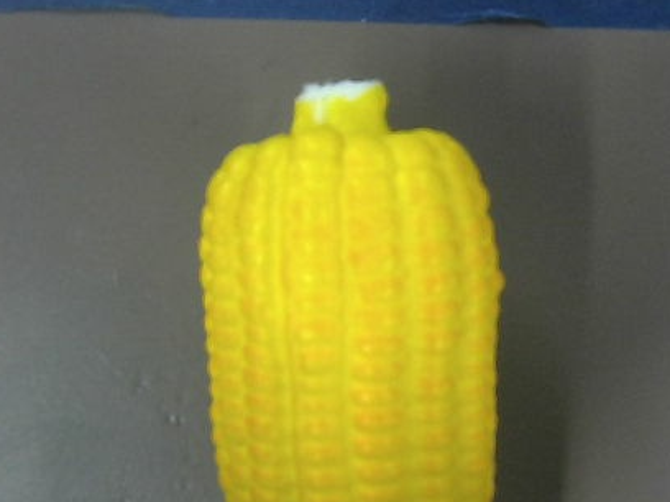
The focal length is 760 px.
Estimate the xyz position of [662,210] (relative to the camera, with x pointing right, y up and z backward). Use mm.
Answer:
(81, 10, -193)

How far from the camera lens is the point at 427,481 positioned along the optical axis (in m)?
0.125

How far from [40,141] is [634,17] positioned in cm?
14.4

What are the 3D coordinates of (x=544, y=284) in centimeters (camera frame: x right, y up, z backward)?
(5.2, -0.9, -19.2)

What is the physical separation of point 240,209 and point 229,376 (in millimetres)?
29

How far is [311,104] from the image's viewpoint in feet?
0.444

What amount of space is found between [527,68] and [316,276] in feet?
0.312

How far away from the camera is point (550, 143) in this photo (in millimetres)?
190

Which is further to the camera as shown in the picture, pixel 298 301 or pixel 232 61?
pixel 232 61

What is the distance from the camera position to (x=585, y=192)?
19.1 cm

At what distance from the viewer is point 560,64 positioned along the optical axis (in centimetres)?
18.9

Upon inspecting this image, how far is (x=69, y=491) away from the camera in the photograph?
0.186m

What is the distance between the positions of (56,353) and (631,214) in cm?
14.6

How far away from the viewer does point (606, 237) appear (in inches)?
7.58

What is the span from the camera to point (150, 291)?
184mm

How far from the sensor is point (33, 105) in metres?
0.180

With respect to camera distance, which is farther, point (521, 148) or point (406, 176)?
point (521, 148)

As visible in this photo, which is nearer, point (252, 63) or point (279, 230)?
point (279, 230)

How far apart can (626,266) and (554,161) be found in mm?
32

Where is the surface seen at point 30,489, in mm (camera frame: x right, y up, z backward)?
(-77, -60, -185)

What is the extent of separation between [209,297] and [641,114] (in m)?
0.120
